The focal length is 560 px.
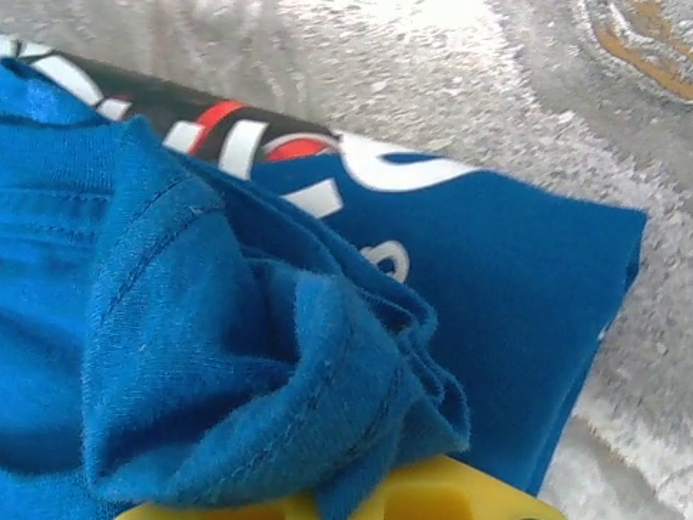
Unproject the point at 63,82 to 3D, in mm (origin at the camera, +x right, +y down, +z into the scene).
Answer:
(-76, -48, 145)

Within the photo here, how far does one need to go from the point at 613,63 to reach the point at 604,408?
0.249 feet

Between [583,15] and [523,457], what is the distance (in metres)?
0.097

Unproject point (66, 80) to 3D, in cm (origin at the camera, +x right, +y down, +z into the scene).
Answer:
(-7.5, -4.8, 14.5)

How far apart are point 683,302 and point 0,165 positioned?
148mm

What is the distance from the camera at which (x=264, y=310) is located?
0.084m

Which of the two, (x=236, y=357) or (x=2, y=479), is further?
(x=2, y=479)

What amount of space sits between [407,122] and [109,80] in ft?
0.264

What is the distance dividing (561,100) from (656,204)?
3.0 cm

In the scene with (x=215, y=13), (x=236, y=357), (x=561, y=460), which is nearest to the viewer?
(x=236, y=357)

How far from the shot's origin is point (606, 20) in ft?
0.405

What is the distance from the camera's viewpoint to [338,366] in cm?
6.5

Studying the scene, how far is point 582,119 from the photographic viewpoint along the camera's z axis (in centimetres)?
12.6

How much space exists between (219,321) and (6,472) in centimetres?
6.5

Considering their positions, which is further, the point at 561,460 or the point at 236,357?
the point at 561,460

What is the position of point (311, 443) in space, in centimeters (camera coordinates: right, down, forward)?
(-0.4, 2.1, 6.4)

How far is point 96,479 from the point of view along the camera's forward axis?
0.225ft

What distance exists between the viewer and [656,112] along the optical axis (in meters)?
0.120

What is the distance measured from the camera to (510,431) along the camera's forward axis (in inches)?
4.47

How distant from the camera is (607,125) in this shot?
0.406 feet

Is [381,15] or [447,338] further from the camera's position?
[381,15]

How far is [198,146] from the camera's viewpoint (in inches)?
5.15

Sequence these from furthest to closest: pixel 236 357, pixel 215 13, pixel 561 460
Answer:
pixel 215 13 > pixel 561 460 > pixel 236 357
